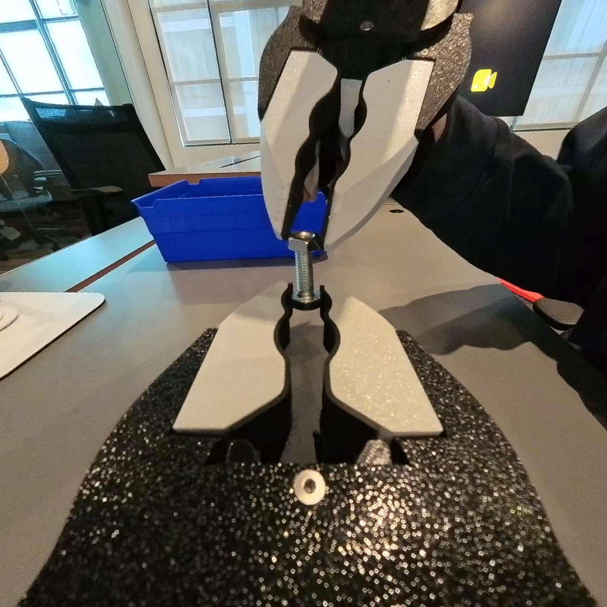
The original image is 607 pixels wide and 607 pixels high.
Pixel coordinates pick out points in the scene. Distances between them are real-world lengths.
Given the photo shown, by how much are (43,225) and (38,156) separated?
714 mm

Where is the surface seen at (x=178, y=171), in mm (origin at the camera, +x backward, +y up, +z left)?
(-815, 406, 384)

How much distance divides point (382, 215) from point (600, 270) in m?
0.477

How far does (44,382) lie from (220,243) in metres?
0.273

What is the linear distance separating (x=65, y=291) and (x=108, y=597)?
465 millimetres

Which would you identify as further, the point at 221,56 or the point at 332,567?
the point at 221,56

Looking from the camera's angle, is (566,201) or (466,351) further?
(466,351)

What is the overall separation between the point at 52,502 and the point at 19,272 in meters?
0.465

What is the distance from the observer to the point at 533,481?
0.151 metres

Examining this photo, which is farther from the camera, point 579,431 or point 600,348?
point 600,348

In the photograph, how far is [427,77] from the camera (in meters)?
0.111

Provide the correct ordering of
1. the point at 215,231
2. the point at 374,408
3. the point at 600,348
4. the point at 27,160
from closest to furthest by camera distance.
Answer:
the point at 374,408 < the point at 600,348 < the point at 215,231 < the point at 27,160

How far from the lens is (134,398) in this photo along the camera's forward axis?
0.215 m

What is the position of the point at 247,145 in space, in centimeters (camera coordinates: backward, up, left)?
(-367.7, 220.1, 77.8)

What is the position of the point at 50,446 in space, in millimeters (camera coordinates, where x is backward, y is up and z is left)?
(-183, -99, 175)

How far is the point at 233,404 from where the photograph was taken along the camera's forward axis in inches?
2.72

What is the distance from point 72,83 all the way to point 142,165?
3698 millimetres

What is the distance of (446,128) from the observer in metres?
0.177

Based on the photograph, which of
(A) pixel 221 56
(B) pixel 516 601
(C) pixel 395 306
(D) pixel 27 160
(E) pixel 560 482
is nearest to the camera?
(B) pixel 516 601

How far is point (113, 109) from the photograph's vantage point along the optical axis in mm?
1264

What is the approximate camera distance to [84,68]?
10.950 ft

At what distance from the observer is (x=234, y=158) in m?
1.309

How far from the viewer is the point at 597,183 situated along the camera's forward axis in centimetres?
18.8
